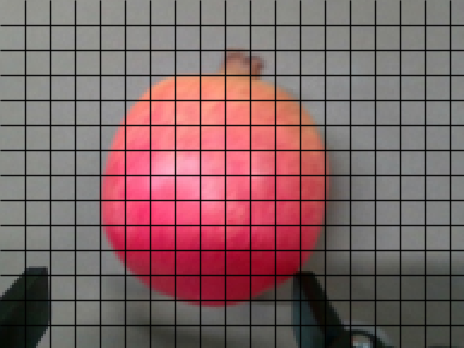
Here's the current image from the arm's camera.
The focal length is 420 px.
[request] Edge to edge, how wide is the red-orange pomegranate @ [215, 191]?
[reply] 2.9 inches
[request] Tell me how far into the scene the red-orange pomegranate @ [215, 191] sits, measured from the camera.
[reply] 4.7 inches
